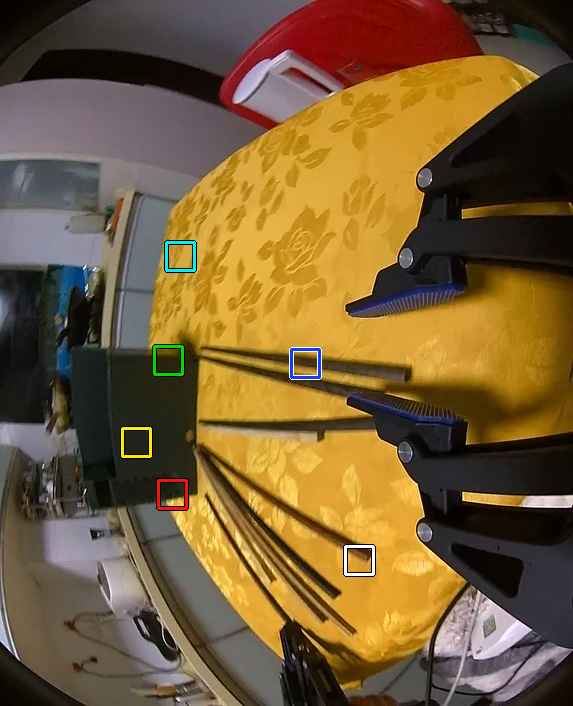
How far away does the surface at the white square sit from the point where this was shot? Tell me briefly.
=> I'd estimate 13.8 centimeters.
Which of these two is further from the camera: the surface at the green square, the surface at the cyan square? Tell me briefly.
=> The more distant is the surface at the cyan square.
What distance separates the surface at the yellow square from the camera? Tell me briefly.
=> Approximately 27.8 centimeters.
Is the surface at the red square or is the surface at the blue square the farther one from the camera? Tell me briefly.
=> The surface at the red square is more distant.
